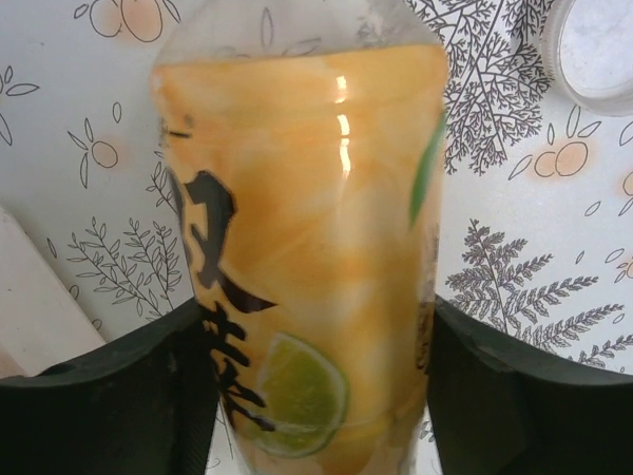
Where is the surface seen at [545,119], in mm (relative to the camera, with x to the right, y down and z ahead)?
(69, -35, 124)

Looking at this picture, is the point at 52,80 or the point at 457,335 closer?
the point at 457,335

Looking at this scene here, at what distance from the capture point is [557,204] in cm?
13.6

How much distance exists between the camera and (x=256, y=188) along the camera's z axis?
7.0cm

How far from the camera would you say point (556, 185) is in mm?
133

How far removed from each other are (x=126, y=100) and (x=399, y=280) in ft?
0.316

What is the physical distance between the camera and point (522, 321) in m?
0.157

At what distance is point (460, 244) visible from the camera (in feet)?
0.468

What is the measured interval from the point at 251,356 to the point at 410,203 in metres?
0.045

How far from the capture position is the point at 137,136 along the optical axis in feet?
0.417

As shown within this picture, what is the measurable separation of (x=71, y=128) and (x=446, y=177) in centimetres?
11.8

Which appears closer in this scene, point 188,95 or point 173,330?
point 188,95

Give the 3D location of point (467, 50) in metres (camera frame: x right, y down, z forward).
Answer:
(0.042, -0.052, 0.115)

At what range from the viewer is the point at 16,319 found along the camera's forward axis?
6.26 inches

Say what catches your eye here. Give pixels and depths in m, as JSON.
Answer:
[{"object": "yellow label", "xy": [300, 197], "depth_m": 0.070}, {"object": "pale round plastic screw cap", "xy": [611, 44], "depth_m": 0.114}]

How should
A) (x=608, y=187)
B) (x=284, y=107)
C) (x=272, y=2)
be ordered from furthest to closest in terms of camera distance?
(x=608, y=187) > (x=272, y=2) > (x=284, y=107)

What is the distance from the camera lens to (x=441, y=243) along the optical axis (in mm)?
142
